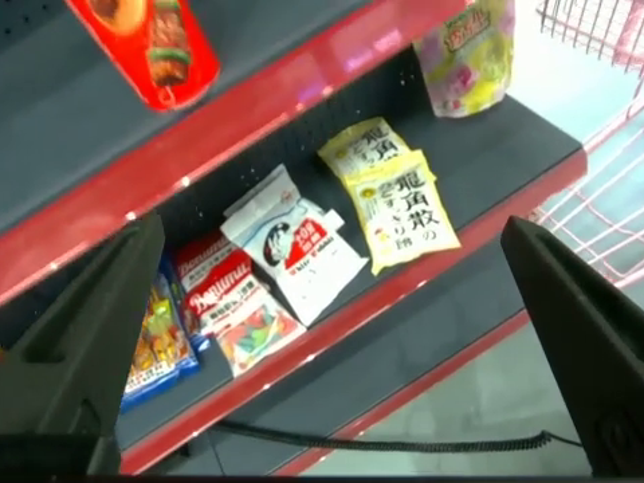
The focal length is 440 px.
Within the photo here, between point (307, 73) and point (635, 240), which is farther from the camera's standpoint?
point (635, 240)

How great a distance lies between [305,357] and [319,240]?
17.9cm

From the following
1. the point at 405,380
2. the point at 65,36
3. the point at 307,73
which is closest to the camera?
the point at 307,73

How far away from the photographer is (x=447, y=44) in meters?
0.712

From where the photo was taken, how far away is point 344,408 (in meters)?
0.984

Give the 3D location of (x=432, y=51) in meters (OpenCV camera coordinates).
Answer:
(0.175, -0.300, 0.720)

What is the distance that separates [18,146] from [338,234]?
46.1cm

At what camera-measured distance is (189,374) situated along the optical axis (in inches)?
26.16

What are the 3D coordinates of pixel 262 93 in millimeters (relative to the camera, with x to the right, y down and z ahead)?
(-44, -108, 329)

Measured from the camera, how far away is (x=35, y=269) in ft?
1.052

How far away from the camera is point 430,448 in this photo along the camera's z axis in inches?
37.34

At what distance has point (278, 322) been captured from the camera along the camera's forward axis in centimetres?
66.2

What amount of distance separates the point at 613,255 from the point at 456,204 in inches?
25.61

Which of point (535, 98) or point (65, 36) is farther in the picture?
point (535, 98)

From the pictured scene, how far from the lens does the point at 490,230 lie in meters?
0.698

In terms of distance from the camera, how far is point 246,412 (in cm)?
102.1

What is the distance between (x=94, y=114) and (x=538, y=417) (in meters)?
1.032

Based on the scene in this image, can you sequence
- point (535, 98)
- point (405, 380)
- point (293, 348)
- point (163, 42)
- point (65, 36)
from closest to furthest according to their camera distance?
point (163, 42) → point (65, 36) → point (293, 348) → point (405, 380) → point (535, 98)

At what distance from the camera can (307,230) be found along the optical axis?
697 mm

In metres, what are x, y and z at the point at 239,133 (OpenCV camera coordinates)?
(-0.062, -0.080, 0.334)

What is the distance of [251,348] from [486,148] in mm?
497

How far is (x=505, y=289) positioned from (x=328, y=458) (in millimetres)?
557

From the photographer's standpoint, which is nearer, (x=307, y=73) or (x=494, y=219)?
(x=307, y=73)
